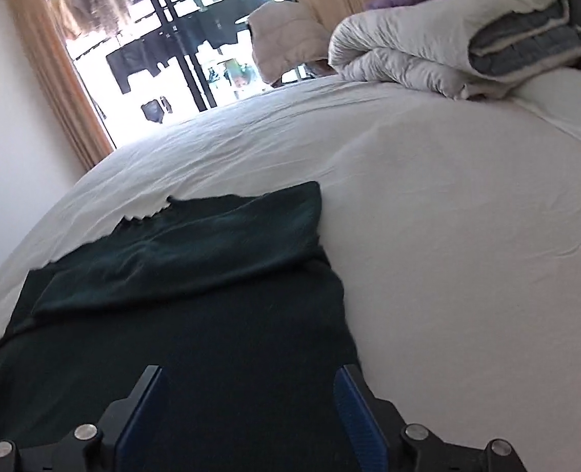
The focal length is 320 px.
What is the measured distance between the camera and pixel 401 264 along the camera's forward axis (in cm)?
25.6

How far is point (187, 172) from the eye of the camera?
0.62 metres

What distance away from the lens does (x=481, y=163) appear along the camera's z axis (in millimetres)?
384

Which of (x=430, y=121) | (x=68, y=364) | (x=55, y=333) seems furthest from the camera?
(x=430, y=121)

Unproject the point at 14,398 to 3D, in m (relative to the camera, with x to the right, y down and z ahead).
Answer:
(-0.277, 0.153, 0.193)

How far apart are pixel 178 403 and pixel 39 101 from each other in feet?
8.59

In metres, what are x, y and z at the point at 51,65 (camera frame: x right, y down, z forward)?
(-1.713, -1.417, 1.629)

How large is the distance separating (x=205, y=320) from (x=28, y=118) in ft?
7.76

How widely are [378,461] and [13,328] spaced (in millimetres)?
474

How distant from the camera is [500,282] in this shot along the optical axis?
0.21m

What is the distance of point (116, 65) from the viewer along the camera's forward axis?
288.6 cm

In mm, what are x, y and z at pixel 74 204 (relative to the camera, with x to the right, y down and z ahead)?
(-603, -113, 742)

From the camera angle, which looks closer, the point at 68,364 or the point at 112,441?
the point at 112,441

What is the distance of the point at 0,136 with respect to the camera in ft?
4.13

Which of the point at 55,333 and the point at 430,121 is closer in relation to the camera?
the point at 55,333

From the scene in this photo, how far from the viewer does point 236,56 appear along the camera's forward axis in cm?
310.2

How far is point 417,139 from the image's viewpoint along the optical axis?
1.608 feet

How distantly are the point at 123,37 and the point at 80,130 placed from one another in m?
1.70

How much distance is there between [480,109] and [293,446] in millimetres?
770

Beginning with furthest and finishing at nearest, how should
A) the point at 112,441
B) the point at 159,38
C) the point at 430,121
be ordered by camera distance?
the point at 159,38, the point at 430,121, the point at 112,441

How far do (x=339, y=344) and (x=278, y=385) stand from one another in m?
0.05

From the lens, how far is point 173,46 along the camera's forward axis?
205.8 centimetres

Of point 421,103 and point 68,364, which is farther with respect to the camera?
point 421,103
